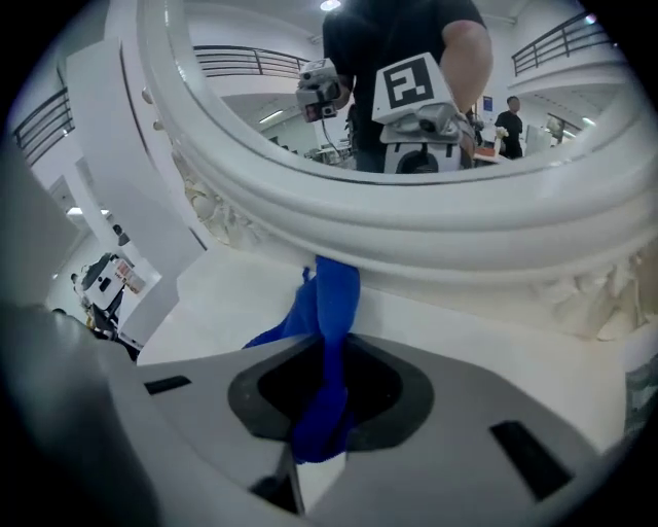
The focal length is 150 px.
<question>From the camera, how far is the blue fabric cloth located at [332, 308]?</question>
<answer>0.106 meters</answer>
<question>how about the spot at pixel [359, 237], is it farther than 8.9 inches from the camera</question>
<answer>Nope</answer>
